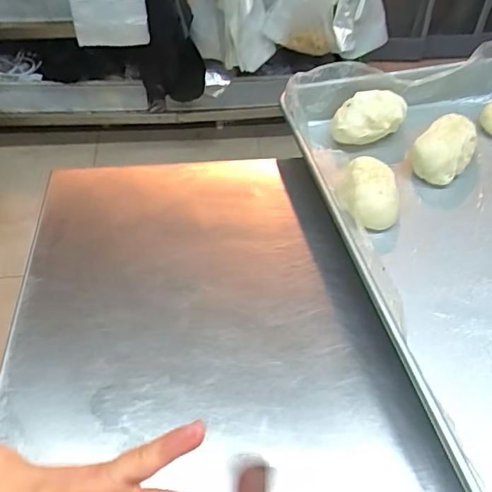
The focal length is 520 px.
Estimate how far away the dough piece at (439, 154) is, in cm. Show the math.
Endpoints: (417, 176), (472, 121)
Actual span ≈ 8.6 cm
Span in pixels = sqrt((472 - 417)^2 + (176 - 121)^2) = 78 px
Distance = focal length * actual span / span in pixels = 520 * 8.6 / 78 = 57.3 cm
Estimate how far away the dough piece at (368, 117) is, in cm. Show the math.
Endpoints: (332, 117), (405, 117)
Actual span ≈ 8.4 cm
Span in pixels = 405 - 332 = 73 px
Distance = focal length * actual span / span in pixels = 520 * 8.4 / 73 = 59.8 cm
